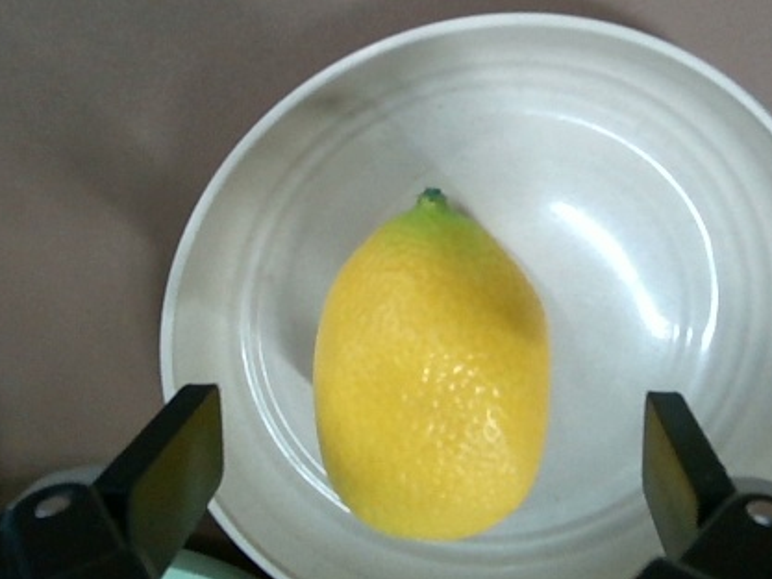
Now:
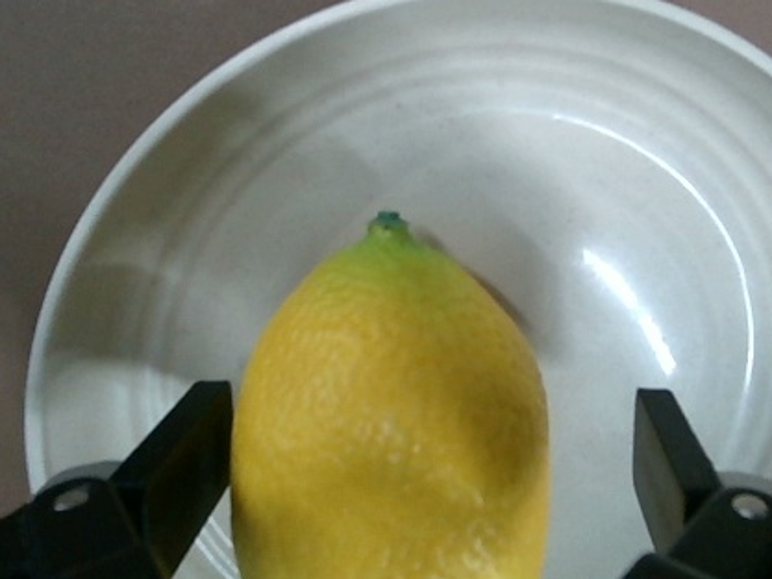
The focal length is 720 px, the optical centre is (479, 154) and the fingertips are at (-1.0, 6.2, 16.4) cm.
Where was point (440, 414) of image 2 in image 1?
[470, 333]
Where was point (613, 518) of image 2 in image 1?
[601, 439]
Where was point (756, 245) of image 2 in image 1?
[720, 222]
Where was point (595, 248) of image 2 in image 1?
[591, 220]
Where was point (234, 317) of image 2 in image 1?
[307, 267]
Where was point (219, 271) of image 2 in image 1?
[297, 231]
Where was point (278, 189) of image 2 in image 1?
[345, 169]
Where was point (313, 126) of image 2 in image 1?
[374, 122]
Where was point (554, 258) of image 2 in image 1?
[559, 227]
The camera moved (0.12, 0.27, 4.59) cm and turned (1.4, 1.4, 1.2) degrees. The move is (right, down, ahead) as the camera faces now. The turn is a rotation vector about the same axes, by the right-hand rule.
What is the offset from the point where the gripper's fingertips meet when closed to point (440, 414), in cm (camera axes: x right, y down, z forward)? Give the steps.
In image 1: (470, 333)
Lens distortion: small
With the camera's turn undone = (470, 333) rotated by (-1.4, -1.4, -1.2) degrees = (456, 352)
Disparity in y = 352 - 414 = -62 px
Pixels from centre = 352 - 154 = 198 px
Depth = (focal length · move down - pixels from centre · move ahead) / disparity = (720 · 0.27 - 198 · 4.59) / (-62) = (194.4 - 908.82) / (-62) = -714.42 / (-62) = 11.5 cm
Right of the camera = (x - centre x) · depth / focal length = (440 - 479) · 11.5 / 720 = -0.6 cm
Down from the camera = (y - centre y) · depth / focal length = (414 - 154) · 11.5 / 720 = 4.2 cm
From the fingertips = (right, down, depth) - fingertips = (-0.6, 4.2, 11.5) - (-1.0, 6.2, 16.4) = (0.4, -2.0, -4.9) cm
Between the fingers? no
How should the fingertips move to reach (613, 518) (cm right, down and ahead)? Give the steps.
In image 1: (601, 439)
Lens distortion: small
With the camera's turn undone = (601, 439) rotated by (-1.4, -1.4, -1.2) degrees = (590, 456)
Disparity in y = 456 - 518 = -62 px
Pixels from centre = 456 - 154 = 302 px
Depth = (focal length · move down - pixels from centre · move ahead) / disparity = (720 · 0.27 - 302 · 4.59) / (-62) = (194.4 - 1386.18) / (-62) = -1191.78 / (-62) = 19.2 cm
Right of the camera = (x - centre x) · depth / focal length = (613 - 479) · 19.2 / 720 = 3.6 cm
Down from the camera = (y - centre y) · depth / focal length = (518 - 154) · 19.2 / 720 = 9.7 cm
From the fingertips = (right, down, depth) - fingertips = (3.6, 9.7, 19.2) - (-1.0, 6.2, 16.4) = (4.6, 3.5, 2.8) cm
Between the fingers? no
